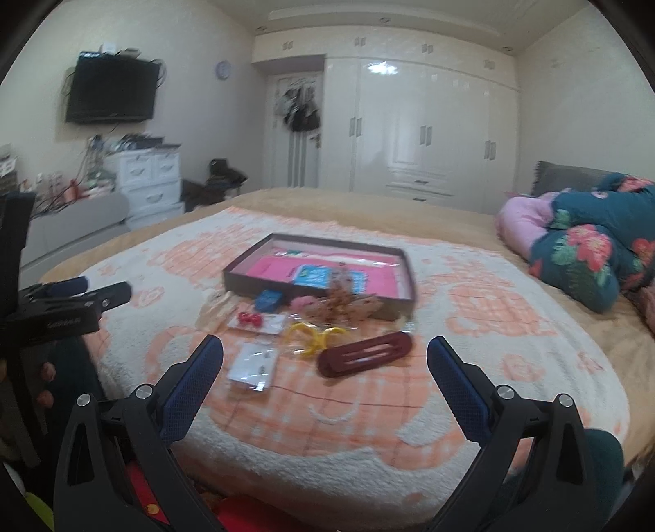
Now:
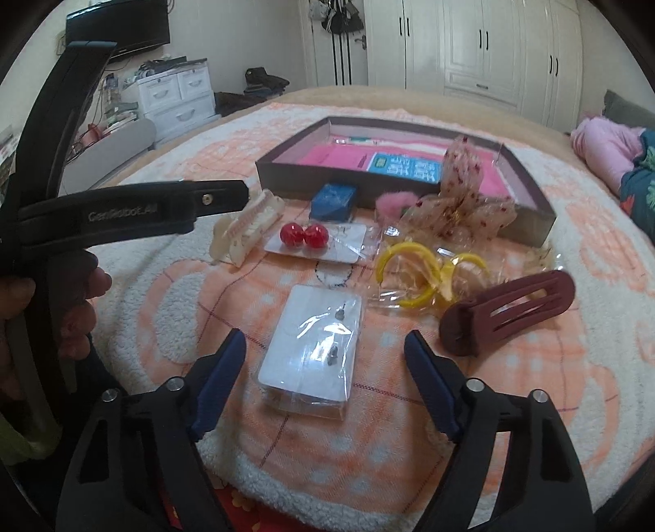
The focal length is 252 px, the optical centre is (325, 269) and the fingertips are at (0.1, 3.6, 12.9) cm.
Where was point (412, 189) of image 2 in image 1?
[312, 294]
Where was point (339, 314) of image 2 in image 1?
[266, 355]
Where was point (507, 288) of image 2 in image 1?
[358, 344]
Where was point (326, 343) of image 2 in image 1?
[258, 365]
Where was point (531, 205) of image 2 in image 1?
[409, 294]
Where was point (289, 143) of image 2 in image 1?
[243, 256]
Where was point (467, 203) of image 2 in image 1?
[345, 300]
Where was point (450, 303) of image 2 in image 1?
[323, 352]
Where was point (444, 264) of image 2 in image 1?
[321, 333]
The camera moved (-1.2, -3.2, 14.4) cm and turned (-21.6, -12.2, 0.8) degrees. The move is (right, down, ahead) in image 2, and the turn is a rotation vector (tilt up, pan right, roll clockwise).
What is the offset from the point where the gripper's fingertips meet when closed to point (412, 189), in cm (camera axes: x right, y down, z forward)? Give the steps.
Same point in image 1: (312, 294)
Lens distortion: too large to triangulate
Depth ≈ 19.4 cm
Right of the camera ≈ 7.3 cm
Down from the camera ≈ -6.7 cm
From the fingertips = (right, down, depth) − fingertips = (7.3, -6.7, 19.4) − (0.1, 3.6, 12.9) = (7.2, -10.3, 6.5) cm
Between the fingers? no
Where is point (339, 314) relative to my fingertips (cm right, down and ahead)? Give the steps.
Same point in image 1: (266, 355)
Lens distortion: too large to triangulate
Depth ≈ 12.7 cm
Right of the camera = (x − centre x) × depth / focal length = (339 − 325) × 12.7 / 252 = 0.7 cm
Down from the camera = (y − centre y) × depth / focal length = (314 − 269) × 12.7 / 252 = 2.3 cm
From the fingertips = (right, down, depth) − fingertips = (0.7, 2.3, 12.7) − (0.1, 3.6, 12.9) = (0.6, -1.3, -0.2) cm
Between the fingers? maybe
